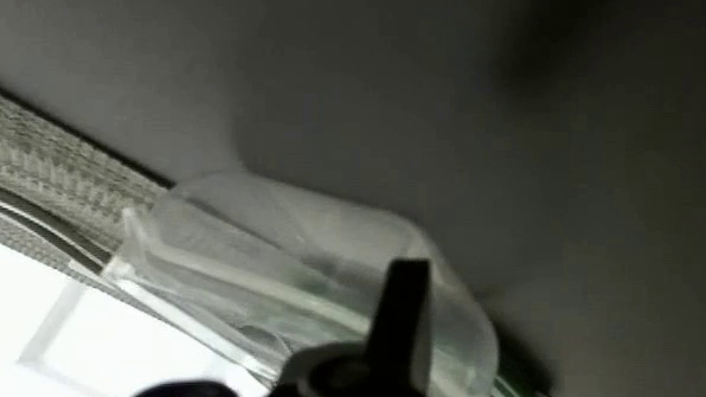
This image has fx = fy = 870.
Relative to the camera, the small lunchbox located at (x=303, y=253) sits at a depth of 8.5 inches.
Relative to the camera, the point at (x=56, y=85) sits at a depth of 8.8 inches.
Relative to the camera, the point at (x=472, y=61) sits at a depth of 4.9 inches.
